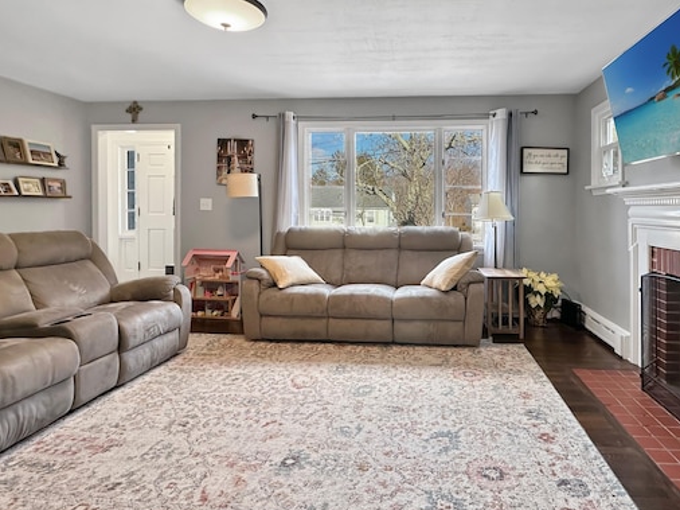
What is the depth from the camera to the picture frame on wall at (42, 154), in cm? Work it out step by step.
Opposite edges: (27, 156), (57, 157)
True span across the line of sight ≈ 29.5 cm
Span in the image = √((57 - 27)² + (157 - 156)²) = 30 px
Focal length ≈ 450 px
Depth = focal length × true span / span in the image = 450 × 29.5 / 30 = 442.5 cm
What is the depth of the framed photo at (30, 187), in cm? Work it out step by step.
Opposite edges: (16, 186), (43, 186)
True span across the line of sight ≈ 26.8 cm
Span in the image = 43 - 16 = 27 px
Depth = focal length × true span / span in the image = 450 × 26.8 / 27 = 446.7 cm
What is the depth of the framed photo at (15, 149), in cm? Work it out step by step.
Opposite edges: (1, 149), (27, 149)
True span across the line of sight ≈ 24.6 cm
Span in the image = 27 - 1 = 26 px
Depth = focal length × true span / span in the image = 450 × 24.6 / 26 = 425.8 cm
